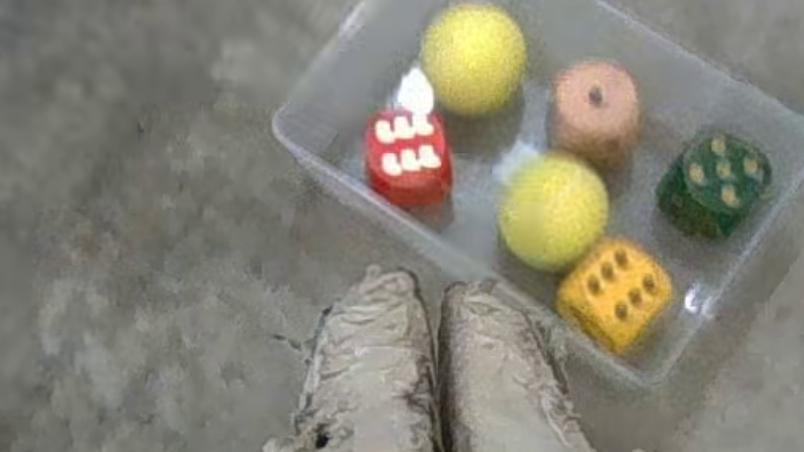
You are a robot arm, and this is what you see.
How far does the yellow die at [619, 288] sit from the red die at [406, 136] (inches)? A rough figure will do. Just about 6 in.
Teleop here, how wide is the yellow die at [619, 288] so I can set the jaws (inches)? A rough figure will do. 2 in or so.
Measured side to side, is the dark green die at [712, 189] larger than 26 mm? yes
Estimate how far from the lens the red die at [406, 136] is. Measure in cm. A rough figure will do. Around 60 cm.
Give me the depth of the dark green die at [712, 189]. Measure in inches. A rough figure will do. Its depth is about 23 in.
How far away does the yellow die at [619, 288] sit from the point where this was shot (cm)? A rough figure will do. Its depth is about 57 cm.
